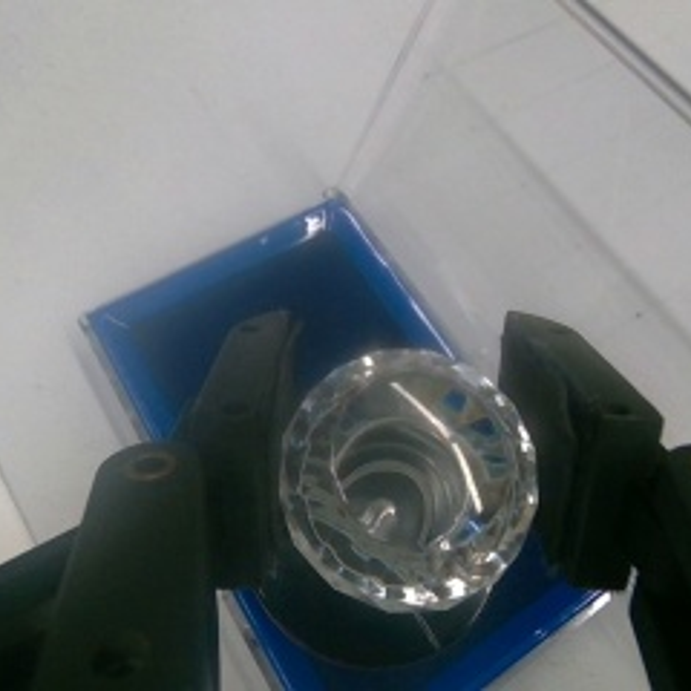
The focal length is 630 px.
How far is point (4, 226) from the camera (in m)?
0.20
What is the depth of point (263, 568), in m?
0.08
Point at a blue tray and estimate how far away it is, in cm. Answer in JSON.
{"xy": [309, 266], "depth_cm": 18.5}
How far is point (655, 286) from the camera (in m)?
0.21
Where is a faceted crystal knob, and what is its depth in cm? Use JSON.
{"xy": [410, 453], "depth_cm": 8.6}
